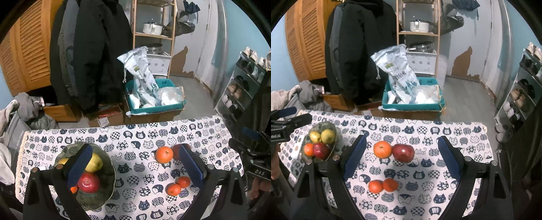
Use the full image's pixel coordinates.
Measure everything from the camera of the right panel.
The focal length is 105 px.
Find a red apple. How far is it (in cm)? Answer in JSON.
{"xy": [403, 153], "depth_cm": 29.8}
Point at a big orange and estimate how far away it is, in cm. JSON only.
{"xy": [382, 149], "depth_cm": 31.5}
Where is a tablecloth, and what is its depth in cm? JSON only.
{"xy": [457, 135], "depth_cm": 37.8}
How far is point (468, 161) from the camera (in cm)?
6.5
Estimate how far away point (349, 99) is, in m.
0.94
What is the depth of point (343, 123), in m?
0.45
